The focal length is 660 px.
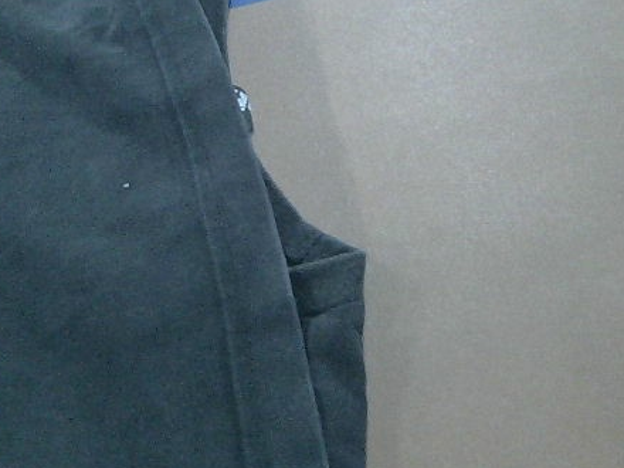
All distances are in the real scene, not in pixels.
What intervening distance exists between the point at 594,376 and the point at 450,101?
105 millimetres

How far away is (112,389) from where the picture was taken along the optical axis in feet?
0.64

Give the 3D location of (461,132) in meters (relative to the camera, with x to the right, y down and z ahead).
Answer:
(0.053, -0.036, 0.236)

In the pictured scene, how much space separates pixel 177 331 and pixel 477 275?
0.313 ft

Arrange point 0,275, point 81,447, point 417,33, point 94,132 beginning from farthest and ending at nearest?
point 417,33, point 94,132, point 0,275, point 81,447

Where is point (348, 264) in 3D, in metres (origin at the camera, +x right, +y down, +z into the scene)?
(0.011, 0.009, 0.204)

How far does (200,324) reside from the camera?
7.84 inches

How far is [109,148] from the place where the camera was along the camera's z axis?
232 mm

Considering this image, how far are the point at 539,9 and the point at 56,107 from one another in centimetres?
19.0

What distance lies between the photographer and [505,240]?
0.22 metres

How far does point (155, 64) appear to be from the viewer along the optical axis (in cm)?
23.4

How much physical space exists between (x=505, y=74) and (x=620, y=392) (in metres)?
0.12

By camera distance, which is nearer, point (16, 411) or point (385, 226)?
point (16, 411)

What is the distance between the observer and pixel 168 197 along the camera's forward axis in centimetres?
21.7

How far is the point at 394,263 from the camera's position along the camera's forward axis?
21.7 centimetres

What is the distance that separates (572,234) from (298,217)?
0.09 m

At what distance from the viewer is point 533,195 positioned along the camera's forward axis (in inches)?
8.76

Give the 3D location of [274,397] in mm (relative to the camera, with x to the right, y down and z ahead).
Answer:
(-11, 46, 187)

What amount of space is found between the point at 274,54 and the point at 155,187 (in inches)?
3.14

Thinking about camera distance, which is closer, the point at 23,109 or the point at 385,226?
the point at 385,226

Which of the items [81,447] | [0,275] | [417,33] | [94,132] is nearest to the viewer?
[81,447]

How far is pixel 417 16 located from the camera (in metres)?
0.26

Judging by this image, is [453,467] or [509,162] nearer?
[453,467]
